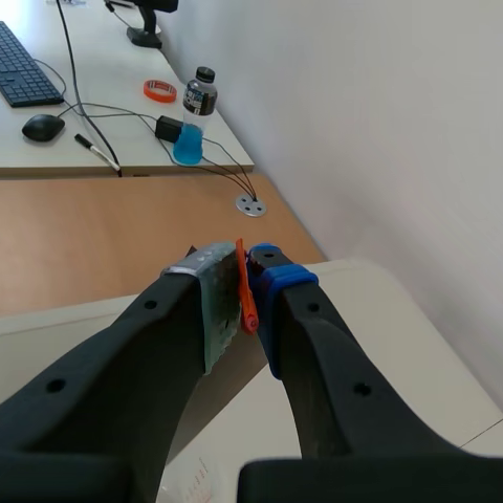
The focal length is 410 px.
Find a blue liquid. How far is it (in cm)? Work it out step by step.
Pixel: (188, 151)
Edge pixels: (188, 124), (188, 163)
Size in the image = 163 - 124 = 39 px
Actual size: about 9.2 cm
Distance from the camera = focal length * actual size / size in the image = 410 * 9.2 / 39 = 96.7 cm
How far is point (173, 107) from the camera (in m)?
1.135
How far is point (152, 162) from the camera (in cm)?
93.5
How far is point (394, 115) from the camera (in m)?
0.724
